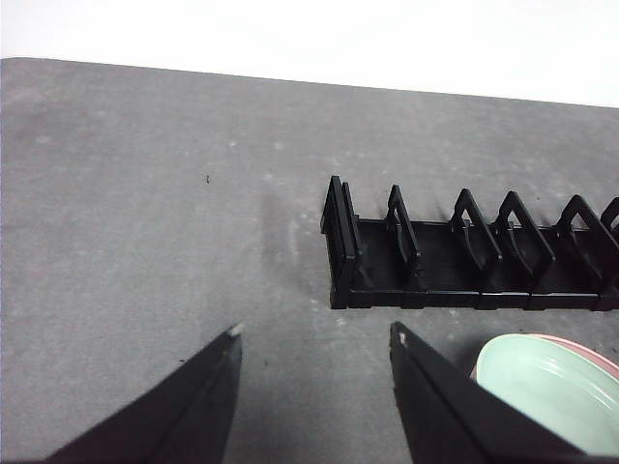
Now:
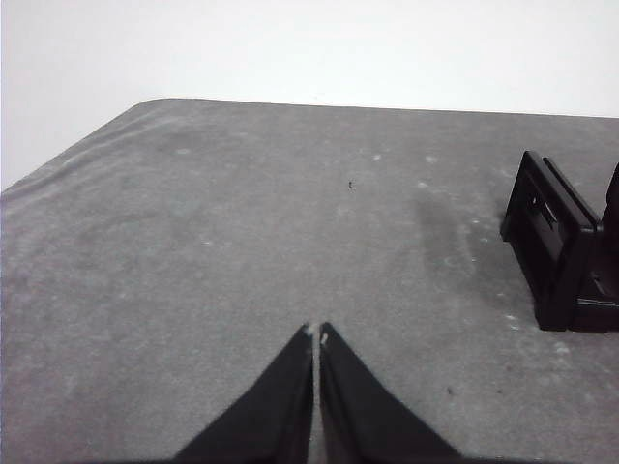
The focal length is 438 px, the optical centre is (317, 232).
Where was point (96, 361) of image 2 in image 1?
[6, 373]
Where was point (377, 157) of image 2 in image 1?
[233, 143]
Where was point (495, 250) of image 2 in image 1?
[314, 243]
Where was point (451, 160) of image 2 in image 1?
[294, 147]
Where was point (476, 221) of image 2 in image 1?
[304, 215]
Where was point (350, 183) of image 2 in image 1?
[207, 176]
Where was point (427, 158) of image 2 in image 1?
[275, 144]
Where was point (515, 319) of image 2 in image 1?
[316, 302]
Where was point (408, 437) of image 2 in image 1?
on the gripper
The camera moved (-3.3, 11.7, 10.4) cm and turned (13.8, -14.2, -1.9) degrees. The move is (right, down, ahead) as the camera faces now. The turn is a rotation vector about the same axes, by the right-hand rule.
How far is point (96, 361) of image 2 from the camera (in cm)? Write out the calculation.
In image 1: (6, 373)
Lens distortion: small
Without the rotation = (6, 373) rotated by (-13.8, 14.2, 1.9) degrees = (120, 464)
Disparity in y = 464 - 361 = 103 px
Pixels from centre = 464 - 232 = 232 px
Depth = (focal length * move down - pixels from centre * move ahead) / disparity = (438 * 11.7 - 232 * 10.4) / 103 = (5124.6 - 2412.8) / 103 = 2711.8 / 103 = 26.3 cm
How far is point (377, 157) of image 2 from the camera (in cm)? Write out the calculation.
In image 1: (233, 143)
Lens distortion: small
Without the rotation = (233, 143) rotated by (-13.8, 14.2, 1.9) degrees = (345, 250)
Disparity in y = 250 - 157 = 93 px
Pixels from centre = 250 - 232 = 18 px
Depth = (focal length * move down - pixels from centre * move ahead) / disparity = (438 * 11.7 - 18 * 10.4) / 93 = (5124.6 - 187.2) / 93 = 4937.4 / 93 = 53.1 cm
